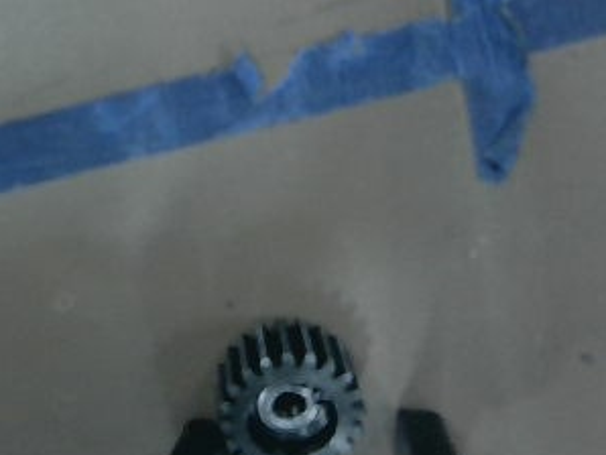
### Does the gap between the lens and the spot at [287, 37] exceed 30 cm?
no

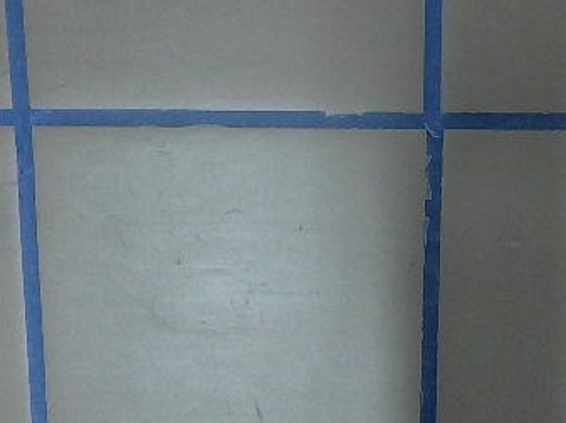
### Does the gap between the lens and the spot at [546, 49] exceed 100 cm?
no

